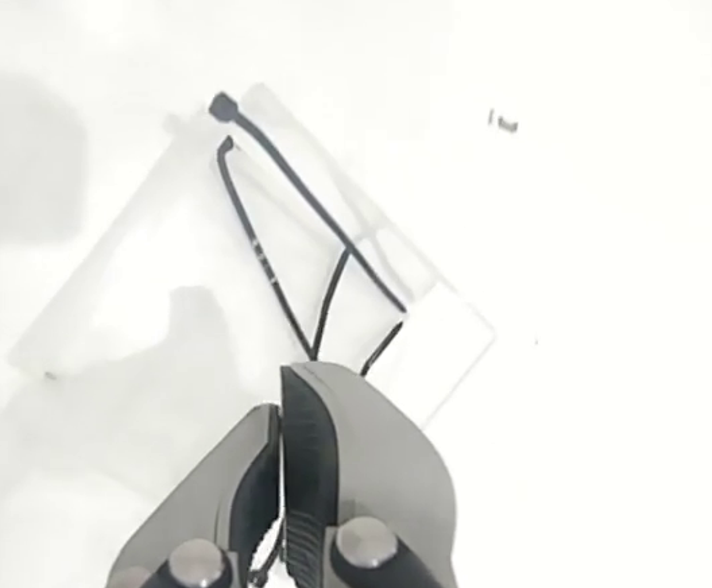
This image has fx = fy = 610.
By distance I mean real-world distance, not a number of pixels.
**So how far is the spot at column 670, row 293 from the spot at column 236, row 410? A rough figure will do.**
0.18 m

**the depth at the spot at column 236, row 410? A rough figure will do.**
0.19 m

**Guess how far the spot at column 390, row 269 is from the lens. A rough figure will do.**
0.20 m

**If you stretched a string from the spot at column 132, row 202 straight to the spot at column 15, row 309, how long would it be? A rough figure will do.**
0.04 m

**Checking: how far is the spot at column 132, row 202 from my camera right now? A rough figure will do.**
0.17 m

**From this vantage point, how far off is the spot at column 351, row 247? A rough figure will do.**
0.20 m

